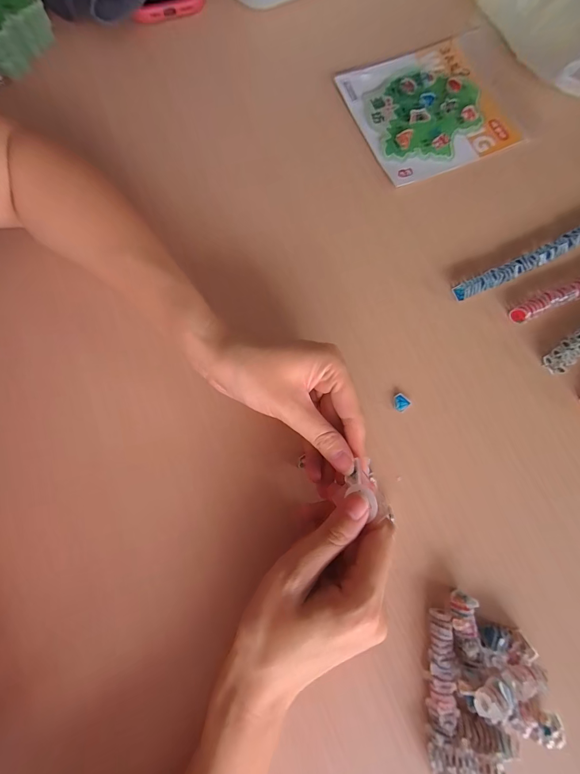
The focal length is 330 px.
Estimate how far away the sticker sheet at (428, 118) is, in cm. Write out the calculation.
Endpoints: (338, 93), (486, 38)
Actual span: about 15.0 cm
Span in pixels = sqrt((486 - 338)^2 + (93 - 38)^2) = 158 px
Distance = focal length * actual span / span in pixels = 330 * 15.0 / 158 = 31.3 cm
